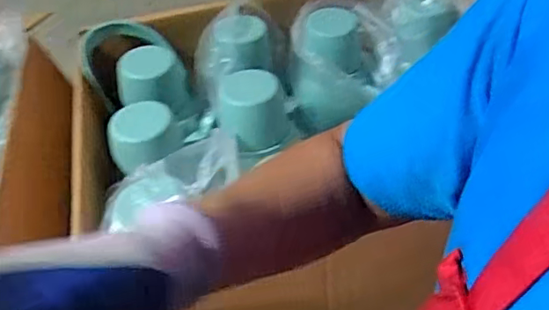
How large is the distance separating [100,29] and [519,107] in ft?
2.595

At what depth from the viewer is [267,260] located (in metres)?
0.335

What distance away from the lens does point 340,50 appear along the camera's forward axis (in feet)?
3.004

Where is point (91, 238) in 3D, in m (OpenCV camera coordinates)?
(-0.081, 0.037, 0.245)

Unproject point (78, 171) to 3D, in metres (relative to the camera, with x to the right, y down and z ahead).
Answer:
(-0.311, 0.026, 0.876)

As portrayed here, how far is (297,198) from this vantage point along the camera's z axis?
33.8 centimetres

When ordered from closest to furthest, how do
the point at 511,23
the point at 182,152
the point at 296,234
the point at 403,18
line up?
the point at 511,23, the point at 296,234, the point at 182,152, the point at 403,18

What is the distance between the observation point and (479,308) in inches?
11.07

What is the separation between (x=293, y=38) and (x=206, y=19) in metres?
0.159

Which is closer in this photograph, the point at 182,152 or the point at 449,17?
the point at 182,152

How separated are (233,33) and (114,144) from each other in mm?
280

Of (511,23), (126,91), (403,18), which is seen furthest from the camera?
(403,18)

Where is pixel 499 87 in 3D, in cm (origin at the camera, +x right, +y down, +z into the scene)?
(10.5, -3.1, 25.7)

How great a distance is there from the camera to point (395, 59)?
94.6 centimetres

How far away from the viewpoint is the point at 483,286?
0.281 meters

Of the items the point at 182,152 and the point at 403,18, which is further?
the point at 403,18

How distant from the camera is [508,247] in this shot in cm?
26.2

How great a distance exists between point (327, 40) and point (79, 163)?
17.42 inches

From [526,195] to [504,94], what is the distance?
0.046 metres

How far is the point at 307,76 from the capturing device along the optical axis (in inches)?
36.59

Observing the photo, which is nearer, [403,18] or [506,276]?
[506,276]

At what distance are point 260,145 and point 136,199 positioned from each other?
0.746ft

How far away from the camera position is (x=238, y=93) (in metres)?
0.784
